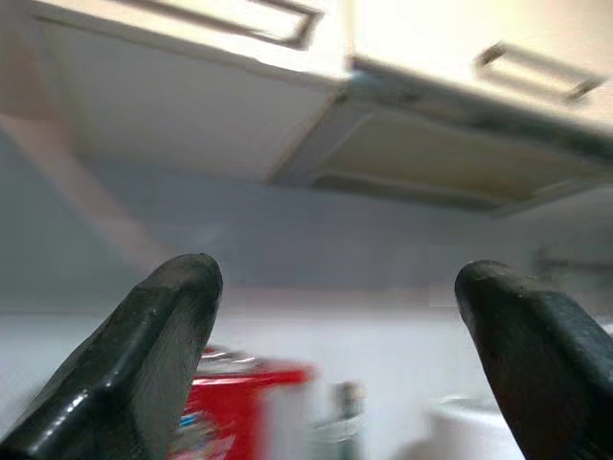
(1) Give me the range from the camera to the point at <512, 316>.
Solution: 2.9 in.
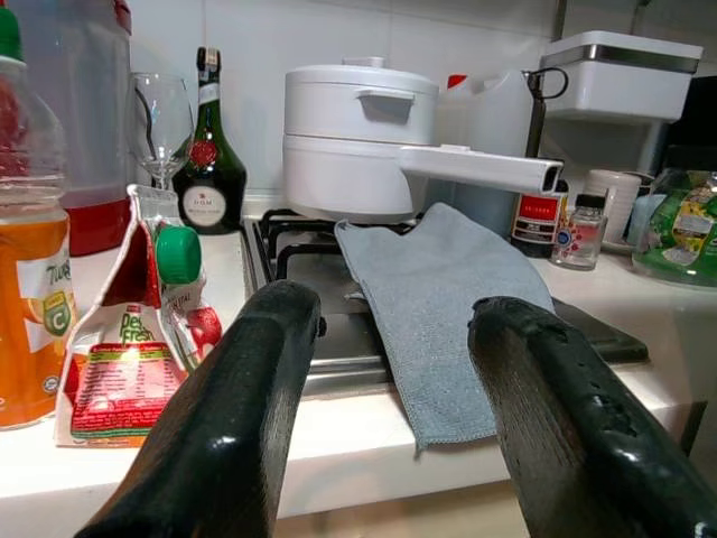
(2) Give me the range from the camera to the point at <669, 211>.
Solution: 21.8 in.
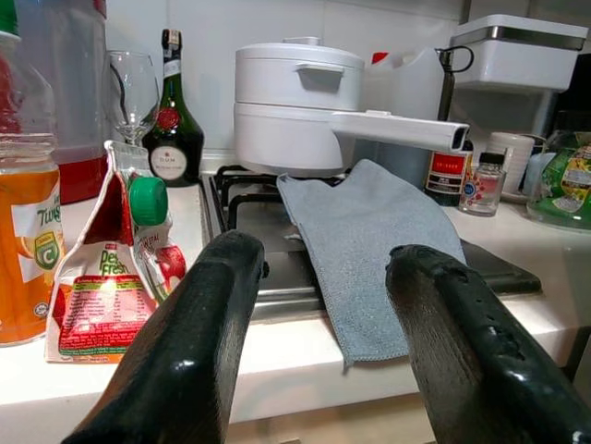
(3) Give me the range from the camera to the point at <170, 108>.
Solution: 23.1 in.
